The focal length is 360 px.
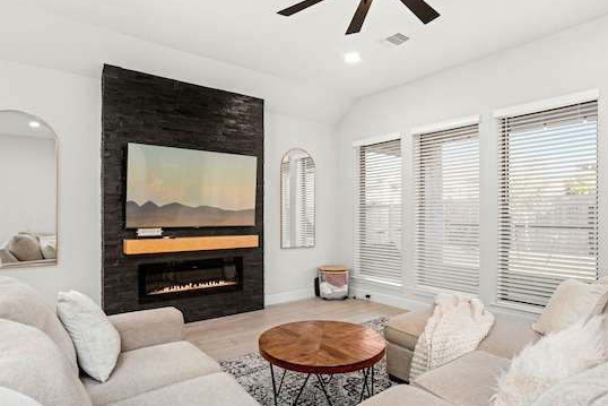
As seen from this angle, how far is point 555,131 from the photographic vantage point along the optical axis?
348 cm

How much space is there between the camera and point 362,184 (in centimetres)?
551

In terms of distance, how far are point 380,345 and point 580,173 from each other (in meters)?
2.64

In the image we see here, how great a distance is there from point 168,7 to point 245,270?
2.99m

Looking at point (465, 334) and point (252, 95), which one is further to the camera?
point (252, 95)

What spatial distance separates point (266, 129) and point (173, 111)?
1.39 meters

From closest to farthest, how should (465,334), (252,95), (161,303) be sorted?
(465,334), (161,303), (252,95)

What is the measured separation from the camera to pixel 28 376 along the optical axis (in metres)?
0.87

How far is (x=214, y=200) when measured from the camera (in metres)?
4.42

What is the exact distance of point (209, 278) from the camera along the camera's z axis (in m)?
4.43

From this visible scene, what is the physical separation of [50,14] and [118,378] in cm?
321

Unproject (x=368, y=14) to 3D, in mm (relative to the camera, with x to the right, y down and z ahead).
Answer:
(573, -1660, 3179)

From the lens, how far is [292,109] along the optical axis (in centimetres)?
523

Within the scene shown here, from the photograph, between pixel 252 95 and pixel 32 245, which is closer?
pixel 32 245

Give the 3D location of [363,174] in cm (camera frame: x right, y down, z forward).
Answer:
(91, -43, 549)

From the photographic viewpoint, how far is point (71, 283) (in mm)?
3741

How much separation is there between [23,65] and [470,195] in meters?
4.90

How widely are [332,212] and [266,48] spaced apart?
9.20 ft

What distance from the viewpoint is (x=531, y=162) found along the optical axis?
362 centimetres

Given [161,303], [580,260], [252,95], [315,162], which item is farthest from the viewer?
[315,162]

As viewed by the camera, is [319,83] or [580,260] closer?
[580,260]

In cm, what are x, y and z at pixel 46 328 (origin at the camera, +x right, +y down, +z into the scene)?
(-108, 53, 150)

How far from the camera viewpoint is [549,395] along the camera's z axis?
0.71 meters
